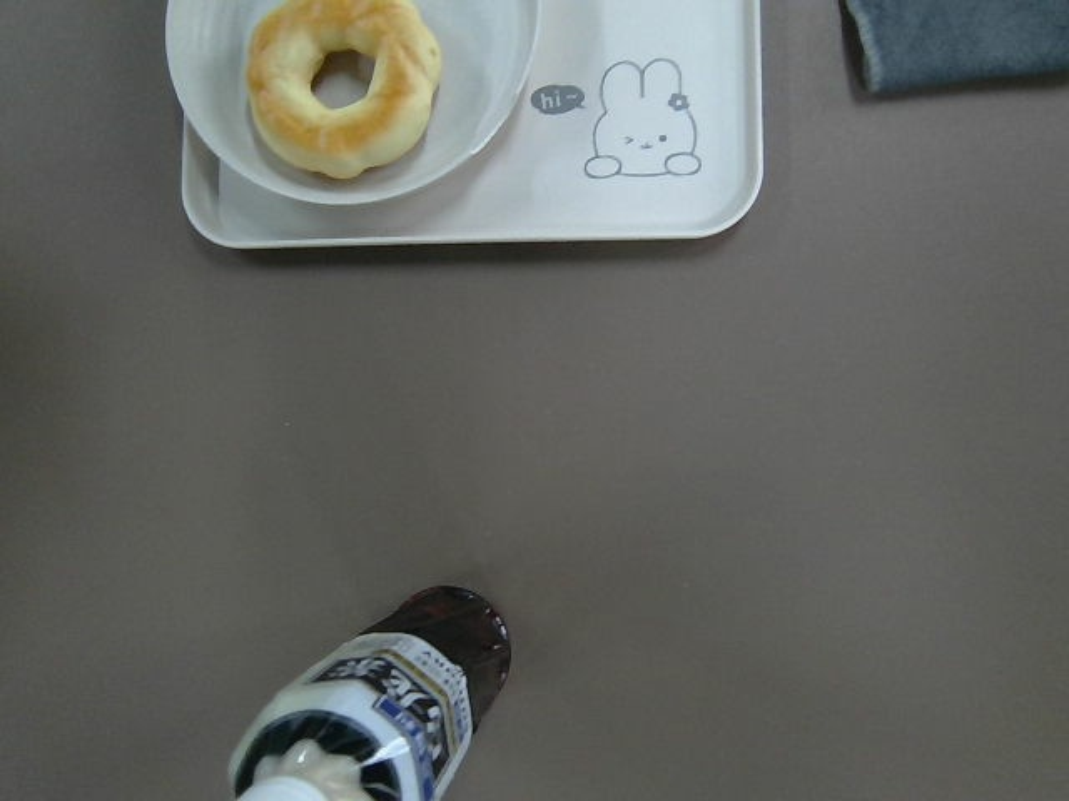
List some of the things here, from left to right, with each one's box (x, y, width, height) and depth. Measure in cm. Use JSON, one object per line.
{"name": "white plate", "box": [165, 0, 376, 205], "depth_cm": 41.3}
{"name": "white tray", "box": [182, 0, 581, 249], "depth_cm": 40.6}
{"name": "dark plastic bottle", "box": [231, 586, 280, 215], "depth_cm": 23.3}
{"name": "ring-shaped bread", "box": [246, 0, 195, 179], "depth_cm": 39.7}
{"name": "blue cloth", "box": [845, 0, 224, 93], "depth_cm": 38.0}

